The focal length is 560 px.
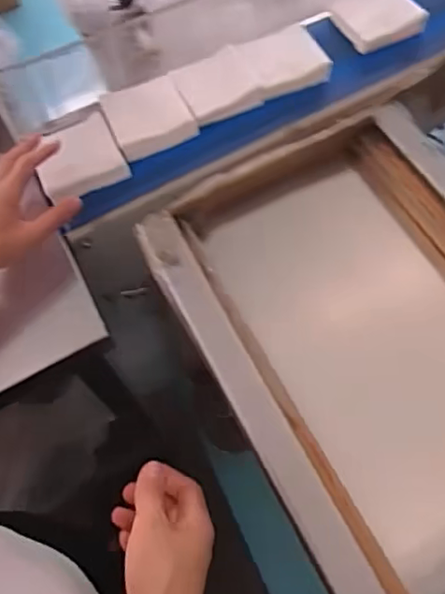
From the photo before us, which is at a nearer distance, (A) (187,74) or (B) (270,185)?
(B) (270,185)

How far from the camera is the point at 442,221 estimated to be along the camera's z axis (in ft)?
1.837

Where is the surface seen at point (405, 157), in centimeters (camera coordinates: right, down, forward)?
(19.1, -14.7, 57.3)

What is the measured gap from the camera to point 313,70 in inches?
27.98

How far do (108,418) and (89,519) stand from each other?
5.82 inches

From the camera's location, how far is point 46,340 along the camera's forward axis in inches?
30.62

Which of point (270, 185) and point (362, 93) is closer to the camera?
point (270, 185)

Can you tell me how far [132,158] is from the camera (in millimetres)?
675

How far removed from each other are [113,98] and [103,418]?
0.501 meters

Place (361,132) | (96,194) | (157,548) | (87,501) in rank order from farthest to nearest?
(87,501), (96,194), (361,132), (157,548)

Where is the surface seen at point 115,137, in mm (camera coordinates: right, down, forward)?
(-132, -196, 665)

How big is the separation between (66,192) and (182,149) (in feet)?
0.503

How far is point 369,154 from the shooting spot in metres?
0.612

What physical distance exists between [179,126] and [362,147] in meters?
0.225

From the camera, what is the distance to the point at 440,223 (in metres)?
0.563

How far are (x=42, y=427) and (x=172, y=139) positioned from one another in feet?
1.658

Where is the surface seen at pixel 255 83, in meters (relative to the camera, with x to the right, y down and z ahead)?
(0.044, -0.281, 0.704)

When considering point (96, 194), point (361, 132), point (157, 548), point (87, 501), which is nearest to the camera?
point (157, 548)

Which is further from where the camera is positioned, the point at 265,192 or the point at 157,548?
the point at 265,192

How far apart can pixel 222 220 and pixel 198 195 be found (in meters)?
0.050

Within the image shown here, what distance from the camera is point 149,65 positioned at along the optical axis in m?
0.710

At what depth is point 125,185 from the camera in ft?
2.206

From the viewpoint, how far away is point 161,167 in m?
0.682
